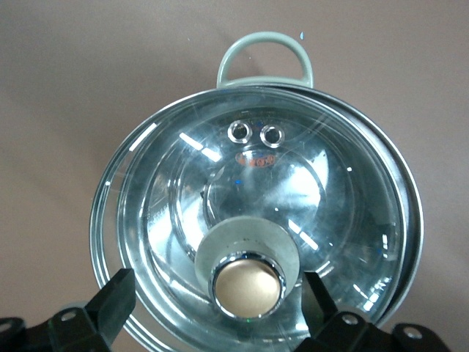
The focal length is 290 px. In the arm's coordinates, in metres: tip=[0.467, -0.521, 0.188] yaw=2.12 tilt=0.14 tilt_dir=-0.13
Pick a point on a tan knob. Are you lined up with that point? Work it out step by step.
Tan knob: pixel (248, 286)
Spot straight below the gripper: (218, 286)
Gap right in the picture ≈ 0.017 m
Gap up in the picture ≈ 0.003 m
Picture right, in the arm's axes = (cos(yaw), sin(yaw)) = (cos(2.12), sin(2.12)) = (-0.522, 0.853)
Picture up, in the arm's axes = (-sin(yaw), cos(yaw)) = (-0.853, -0.522)
Move = gap right × picture right + gap up × picture up = 0.017 × (-0.522, 0.853) + 0.003 × (-0.853, -0.522) = (-0.011, 0.013) m
New position = tip + move = (0.467, -0.521) + (-0.011, 0.013) = (0.456, -0.508) m
Distance to move = √((-0.011)² + 0.013²) = 0.017 m
Lined up (within 0.02 m)? 0.017 < 0.02, so yes
